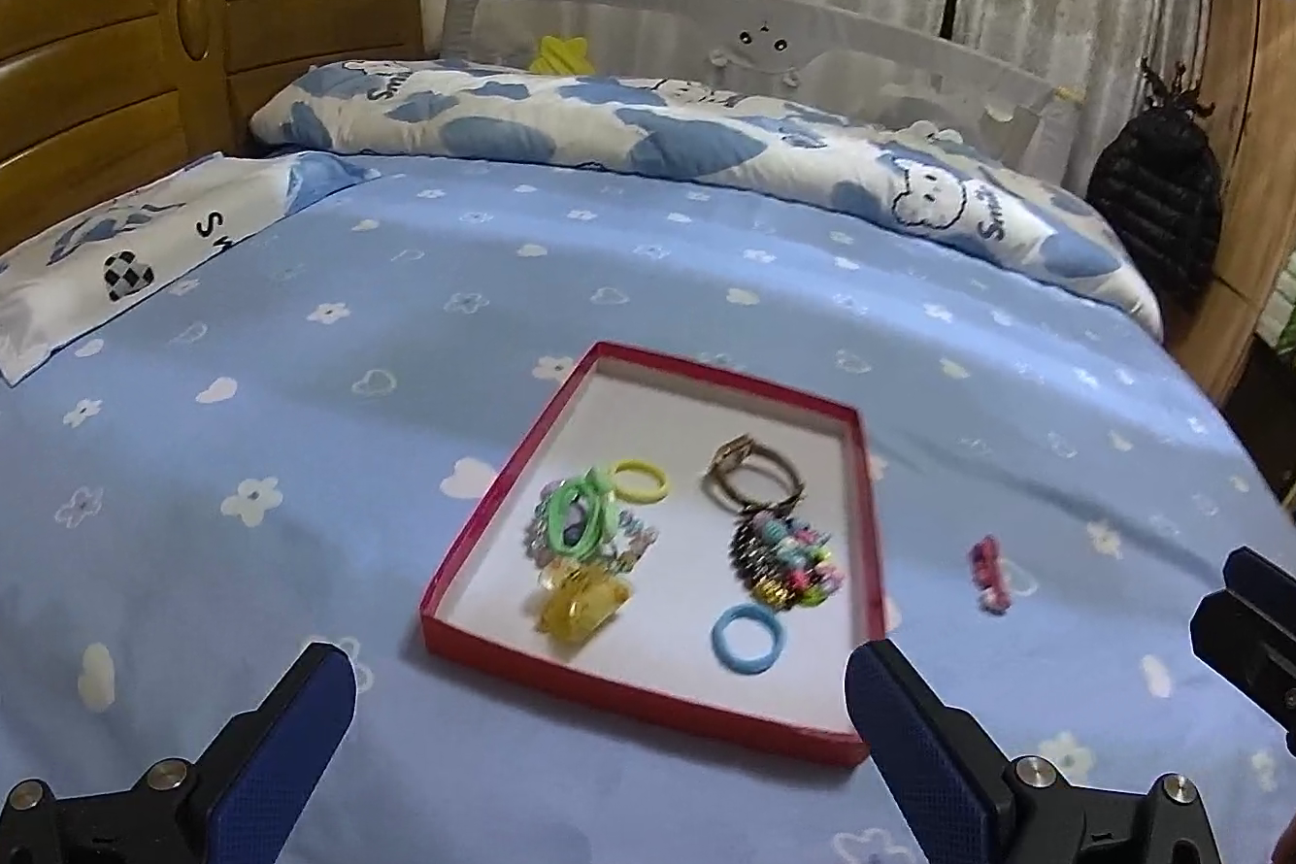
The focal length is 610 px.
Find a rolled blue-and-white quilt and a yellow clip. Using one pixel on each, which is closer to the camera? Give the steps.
Rolled blue-and-white quilt: at (688, 132), depth ~ 96.0 cm
Yellow clip: at (581, 603), depth ~ 27.5 cm
Compare the depths: 27.5 < 96.0
Closer to the camera: yellow clip
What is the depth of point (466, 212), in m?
0.764
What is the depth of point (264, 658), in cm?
25.2
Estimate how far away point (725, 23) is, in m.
1.271
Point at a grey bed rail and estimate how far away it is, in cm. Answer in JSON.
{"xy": [785, 30], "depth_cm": 123.6}
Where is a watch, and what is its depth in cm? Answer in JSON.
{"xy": [753, 474], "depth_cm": 40.0}
